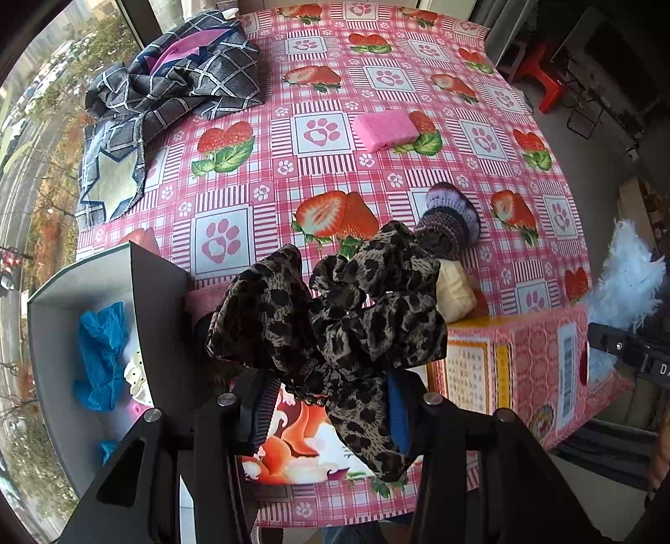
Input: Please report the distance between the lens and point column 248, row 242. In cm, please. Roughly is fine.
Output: 25 centimeters
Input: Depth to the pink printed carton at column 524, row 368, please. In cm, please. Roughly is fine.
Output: 9 centimeters
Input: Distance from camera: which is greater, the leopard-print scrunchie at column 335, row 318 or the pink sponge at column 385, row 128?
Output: The pink sponge
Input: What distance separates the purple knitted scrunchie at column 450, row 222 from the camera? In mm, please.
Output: 204 millimeters
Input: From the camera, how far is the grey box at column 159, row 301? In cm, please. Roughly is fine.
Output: 17 centimeters
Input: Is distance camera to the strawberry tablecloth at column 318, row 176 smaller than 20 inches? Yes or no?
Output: Yes
